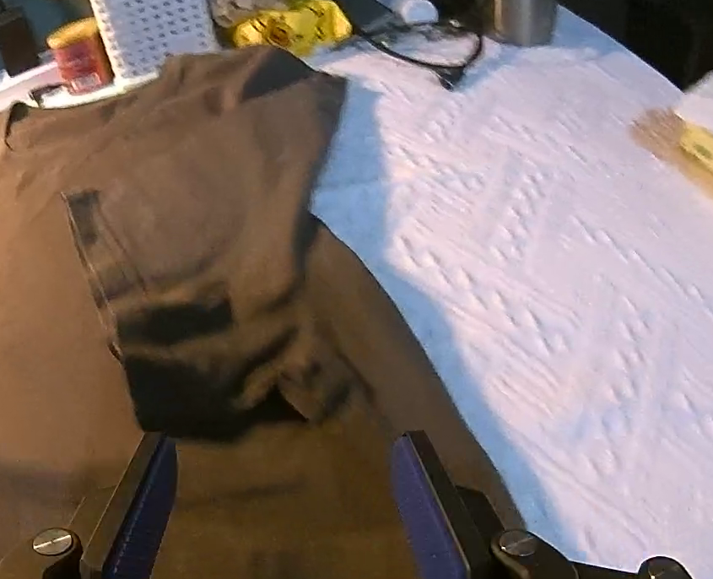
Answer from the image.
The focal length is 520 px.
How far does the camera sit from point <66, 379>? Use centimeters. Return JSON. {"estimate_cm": 19.5}
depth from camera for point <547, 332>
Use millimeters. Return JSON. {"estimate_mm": 205}
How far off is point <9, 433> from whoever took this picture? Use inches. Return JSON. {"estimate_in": 6.9}
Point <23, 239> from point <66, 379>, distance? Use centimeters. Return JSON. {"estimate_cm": 12.2}
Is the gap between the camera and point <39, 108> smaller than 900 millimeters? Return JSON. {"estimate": true}
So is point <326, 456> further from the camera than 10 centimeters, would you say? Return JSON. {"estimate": true}
